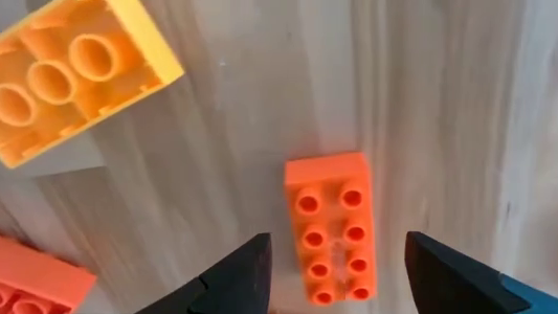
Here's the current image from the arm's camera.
| gripper-frame offset to the yellow block at <68, 76> (centimeters; count left and up and forward as positive) | 8, 5, 1 |
| fingertip-to-red block at <329, 212> distance (centimeters) | 2 |
